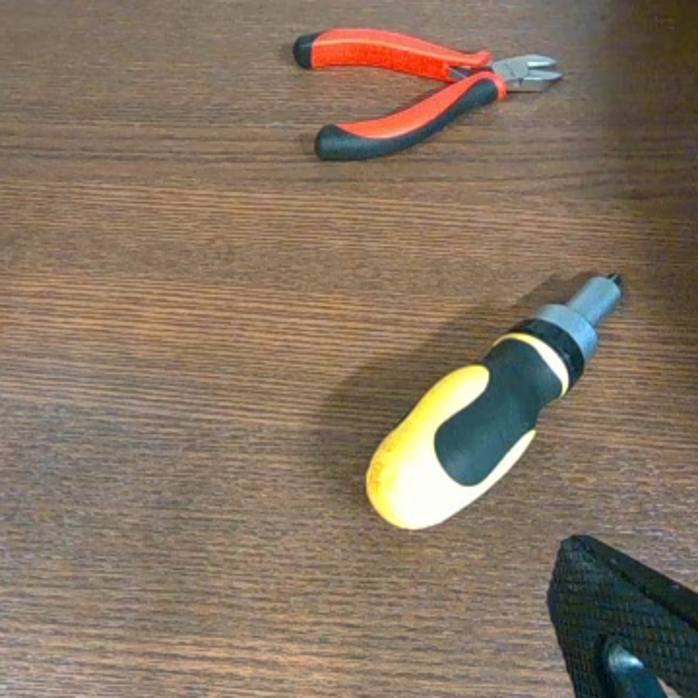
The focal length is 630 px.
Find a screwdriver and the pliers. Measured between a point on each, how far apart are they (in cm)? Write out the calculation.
Screwdriver: pixel (462, 437), depth ≈ 16.3 cm
Pliers: pixel (483, 78), depth ≈ 25.2 cm
Gap across the image ≈ 13.7 cm
Depth gap = 25.2 − 16.3 = 8.9 cm
Straight-line distance = √(gap across the image² + depth gap²) = √(13.7² + 8.9²) = 16.3 cm
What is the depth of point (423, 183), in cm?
24.3
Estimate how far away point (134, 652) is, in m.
0.169
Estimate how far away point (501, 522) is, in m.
0.183
